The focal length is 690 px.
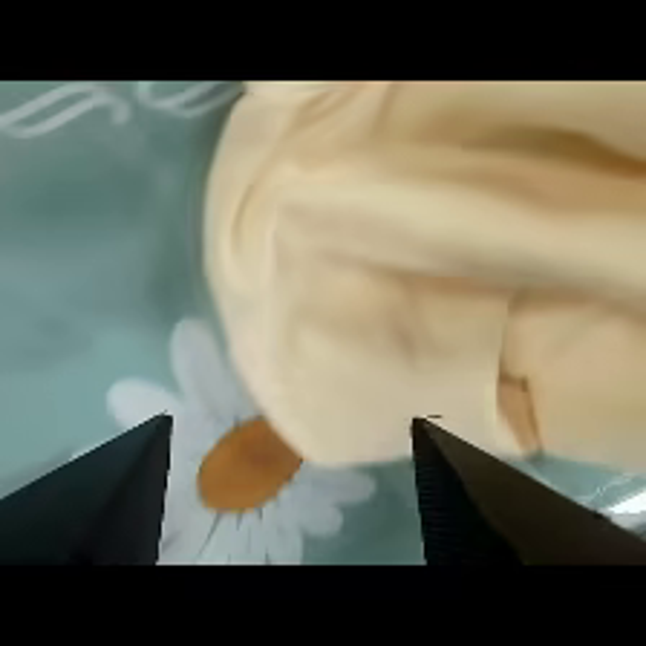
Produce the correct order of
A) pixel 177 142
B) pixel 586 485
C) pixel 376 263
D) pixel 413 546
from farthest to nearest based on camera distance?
1. pixel 586 485
2. pixel 413 546
3. pixel 376 263
4. pixel 177 142

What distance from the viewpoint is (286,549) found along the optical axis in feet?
0.831

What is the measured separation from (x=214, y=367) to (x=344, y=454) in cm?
6.3

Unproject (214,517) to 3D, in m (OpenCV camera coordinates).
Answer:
(-0.028, 0.060, 0.225)

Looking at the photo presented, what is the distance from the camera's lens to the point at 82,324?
0.171 meters

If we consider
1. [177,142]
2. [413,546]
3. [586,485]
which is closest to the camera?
[177,142]

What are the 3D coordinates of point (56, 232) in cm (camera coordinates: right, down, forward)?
(-5.6, -2.3, 15.8)

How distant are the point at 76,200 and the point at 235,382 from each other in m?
0.072

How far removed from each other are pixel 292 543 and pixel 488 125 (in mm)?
159

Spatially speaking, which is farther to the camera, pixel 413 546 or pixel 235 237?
pixel 413 546

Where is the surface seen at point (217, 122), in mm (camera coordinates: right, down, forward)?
(-20, -51, 167)

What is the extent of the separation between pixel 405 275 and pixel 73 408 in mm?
103

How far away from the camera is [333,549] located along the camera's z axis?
0.882 ft

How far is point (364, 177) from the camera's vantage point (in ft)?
0.617

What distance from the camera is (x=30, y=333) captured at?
0.165 meters

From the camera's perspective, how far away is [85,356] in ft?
0.575

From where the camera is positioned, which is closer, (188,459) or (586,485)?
(188,459)

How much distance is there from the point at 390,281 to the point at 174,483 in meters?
0.089

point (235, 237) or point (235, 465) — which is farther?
point (235, 465)

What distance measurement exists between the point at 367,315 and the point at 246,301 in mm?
41

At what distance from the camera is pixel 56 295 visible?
165mm

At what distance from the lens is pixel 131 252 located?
170 mm

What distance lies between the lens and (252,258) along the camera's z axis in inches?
7.24
